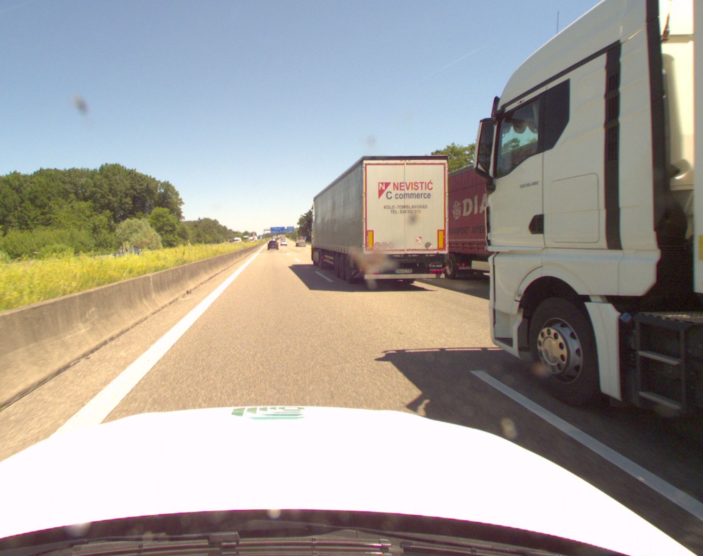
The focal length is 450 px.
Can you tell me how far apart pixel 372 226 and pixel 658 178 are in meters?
9.07

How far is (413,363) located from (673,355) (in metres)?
2.97

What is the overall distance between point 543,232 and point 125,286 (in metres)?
6.89

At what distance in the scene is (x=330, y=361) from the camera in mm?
6031

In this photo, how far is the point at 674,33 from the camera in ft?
10.9

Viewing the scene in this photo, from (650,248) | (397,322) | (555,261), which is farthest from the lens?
(397,322)

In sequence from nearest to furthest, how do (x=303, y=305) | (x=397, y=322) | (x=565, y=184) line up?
(x=565, y=184)
(x=397, y=322)
(x=303, y=305)

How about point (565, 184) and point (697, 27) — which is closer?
point (697, 27)

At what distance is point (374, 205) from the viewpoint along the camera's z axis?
489 inches

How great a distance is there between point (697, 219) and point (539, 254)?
1.66 m

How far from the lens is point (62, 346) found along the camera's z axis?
519 cm

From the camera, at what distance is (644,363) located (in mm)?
3735

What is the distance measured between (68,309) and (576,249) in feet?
19.4

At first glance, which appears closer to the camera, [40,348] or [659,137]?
[659,137]

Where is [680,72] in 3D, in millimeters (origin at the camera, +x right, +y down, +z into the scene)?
(2053, -1321, 3272)

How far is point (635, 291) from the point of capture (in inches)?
147

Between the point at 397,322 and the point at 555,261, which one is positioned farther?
the point at 397,322

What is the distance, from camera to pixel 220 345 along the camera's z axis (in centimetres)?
673

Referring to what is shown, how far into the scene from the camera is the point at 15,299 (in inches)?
192

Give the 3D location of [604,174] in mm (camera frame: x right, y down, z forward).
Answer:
(1926, -822, 3962)

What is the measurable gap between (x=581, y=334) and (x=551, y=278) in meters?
0.60

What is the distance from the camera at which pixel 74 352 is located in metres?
5.43

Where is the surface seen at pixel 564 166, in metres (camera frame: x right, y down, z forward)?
(1.84, -1.01, 4.43)
